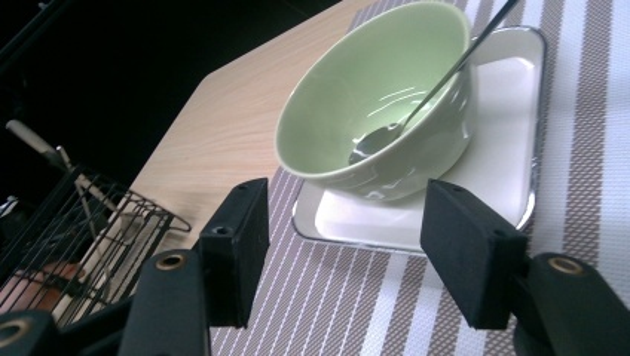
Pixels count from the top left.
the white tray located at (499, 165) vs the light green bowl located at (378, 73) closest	The white tray
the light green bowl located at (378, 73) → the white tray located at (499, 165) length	10.0 centimetres
